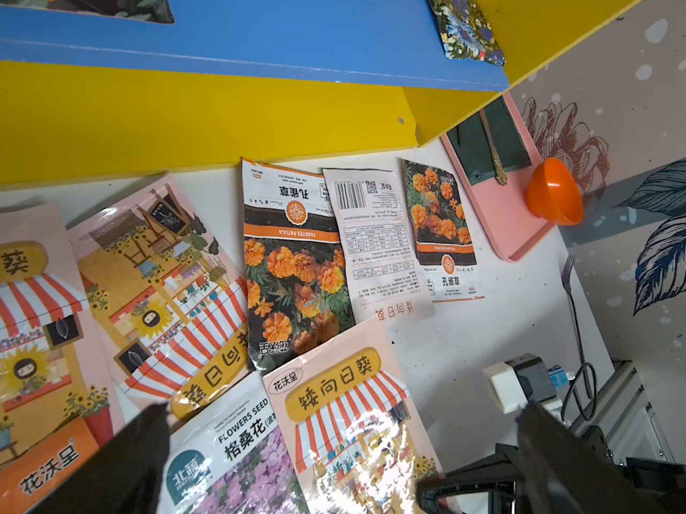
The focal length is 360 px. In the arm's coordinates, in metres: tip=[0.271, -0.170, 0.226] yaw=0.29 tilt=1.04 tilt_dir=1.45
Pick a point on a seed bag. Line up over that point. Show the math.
Seed bag: pixel (338, 433)
Where the gripper would land: (175, 404)
Gap right in the picture ≈ 0.132 m
Gap up in the picture ≈ -0.022 m
Picture right, in the arm's axes = (cos(yaw), sin(yaw)) = (cos(0.29), sin(0.29)) = (0.958, 0.286)
Picture up, in the arm's axes = (-sin(yaw), cos(yaw)) = (-0.286, 0.958)
Move = gap right × picture right + gap up × picture up = 0.132 × (0.958, 0.286) + (-0.022) × (-0.286, 0.958) = (0.133, 0.017) m
Target = tip + move = (0.271, -0.170) + (0.133, 0.017) = (0.404, -0.153) m
Length of the move = √(0.133² + 0.017²) = 0.134 m
Lined up to begin with (within 0.02 m)? 0.134 ≥ 0.02, so no
